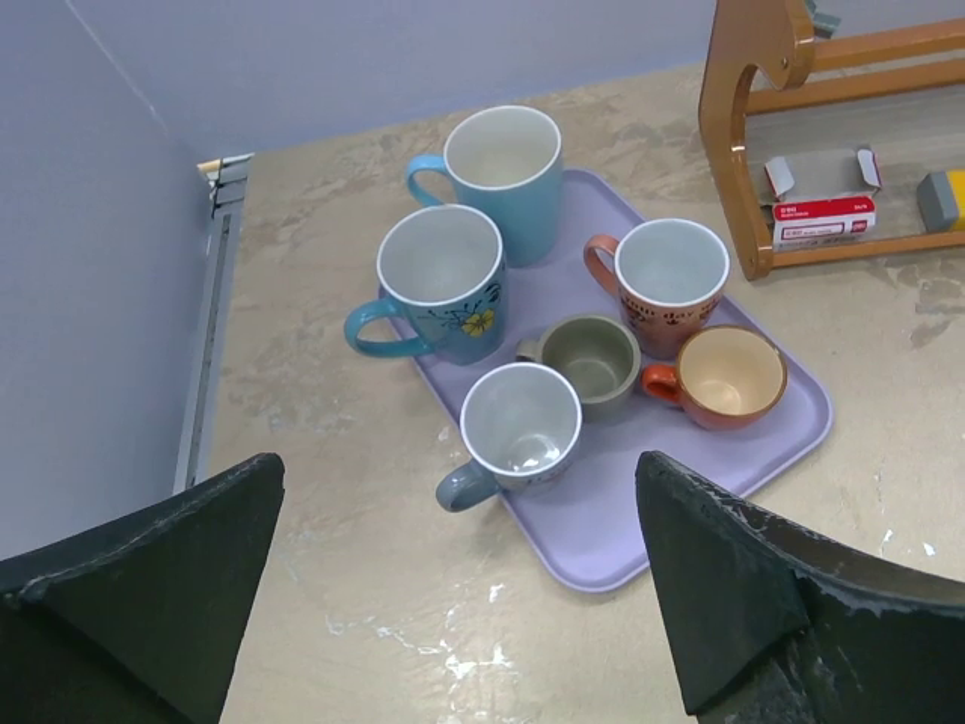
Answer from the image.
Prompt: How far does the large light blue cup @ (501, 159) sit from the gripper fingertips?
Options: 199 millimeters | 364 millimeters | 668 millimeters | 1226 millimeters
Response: 364 millimeters

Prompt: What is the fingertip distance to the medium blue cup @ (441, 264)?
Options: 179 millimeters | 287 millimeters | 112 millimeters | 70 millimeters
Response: 287 millimeters

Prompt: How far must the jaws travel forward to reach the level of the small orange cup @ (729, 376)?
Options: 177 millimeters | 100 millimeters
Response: 177 millimeters

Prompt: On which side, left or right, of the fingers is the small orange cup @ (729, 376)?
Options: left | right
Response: right

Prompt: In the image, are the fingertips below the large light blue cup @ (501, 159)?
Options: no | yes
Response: yes

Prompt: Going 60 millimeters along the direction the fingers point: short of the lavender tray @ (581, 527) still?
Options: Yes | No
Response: Yes

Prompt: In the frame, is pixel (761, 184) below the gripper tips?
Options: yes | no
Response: no

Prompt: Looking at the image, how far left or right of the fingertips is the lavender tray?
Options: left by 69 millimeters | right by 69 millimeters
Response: right by 69 millimeters

